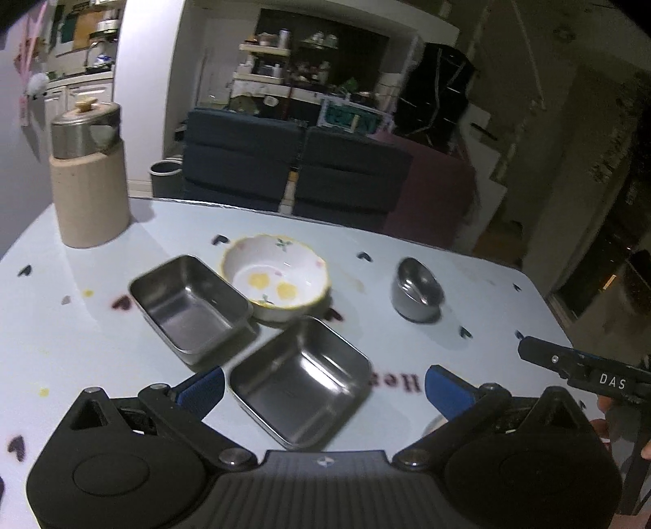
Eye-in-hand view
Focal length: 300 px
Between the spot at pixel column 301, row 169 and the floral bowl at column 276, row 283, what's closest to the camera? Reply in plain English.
Weighing the spot at pixel column 301, row 169 against the floral bowl at column 276, row 283 for camera distance, the nearer is the floral bowl at column 276, row 283.
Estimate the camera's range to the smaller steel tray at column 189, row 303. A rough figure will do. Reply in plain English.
The range from the camera to the smaller steel tray at column 189, row 303 is 14 inches.
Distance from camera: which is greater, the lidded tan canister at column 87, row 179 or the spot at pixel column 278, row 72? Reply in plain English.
As for the lidded tan canister at column 87, row 179 and the spot at pixel column 278, row 72, the farther away is the spot at pixel column 278, row 72.
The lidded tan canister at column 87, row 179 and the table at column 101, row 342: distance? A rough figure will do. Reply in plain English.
The real-world distance between the lidded tan canister at column 87, row 179 and the table at column 101, row 342 is approximately 9 inches.
